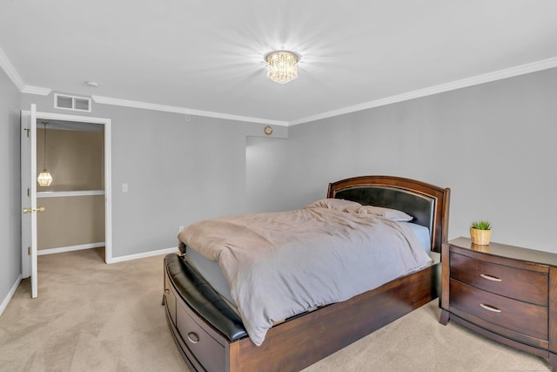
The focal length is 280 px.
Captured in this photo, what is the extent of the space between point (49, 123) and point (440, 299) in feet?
19.4

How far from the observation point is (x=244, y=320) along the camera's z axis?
1.51m

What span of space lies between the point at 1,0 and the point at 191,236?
197cm

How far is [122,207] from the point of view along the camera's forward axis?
158 inches

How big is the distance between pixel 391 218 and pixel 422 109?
1.54m

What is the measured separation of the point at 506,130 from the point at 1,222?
4.99 metres

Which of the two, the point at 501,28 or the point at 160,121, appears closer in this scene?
the point at 501,28

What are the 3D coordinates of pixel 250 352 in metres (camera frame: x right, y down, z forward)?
(-0.15, 0.90, 1.50)

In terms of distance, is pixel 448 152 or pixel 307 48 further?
pixel 448 152

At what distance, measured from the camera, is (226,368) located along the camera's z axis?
1436 mm

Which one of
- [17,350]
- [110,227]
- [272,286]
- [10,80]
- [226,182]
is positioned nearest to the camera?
[272,286]

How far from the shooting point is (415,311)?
2590 mm

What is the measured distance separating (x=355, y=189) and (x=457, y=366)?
7.86 feet

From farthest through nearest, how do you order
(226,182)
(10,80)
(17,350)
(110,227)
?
1. (226,182)
2. (110,227)
3. (10,80)
4. (17,350)

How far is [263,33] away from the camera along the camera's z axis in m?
2.10

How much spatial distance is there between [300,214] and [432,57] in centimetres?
200

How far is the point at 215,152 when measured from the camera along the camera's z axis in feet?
15.9

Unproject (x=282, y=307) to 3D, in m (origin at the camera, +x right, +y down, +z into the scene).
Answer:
(0.02, 0.70, 1.61)

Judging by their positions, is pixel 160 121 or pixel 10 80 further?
pixel 160 121

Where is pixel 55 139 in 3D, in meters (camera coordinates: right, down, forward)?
(-3.75, -0.77, 4.70)

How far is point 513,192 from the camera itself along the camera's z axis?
9.21ft

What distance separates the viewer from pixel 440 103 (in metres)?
3.37

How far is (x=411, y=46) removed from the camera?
2.32 metres
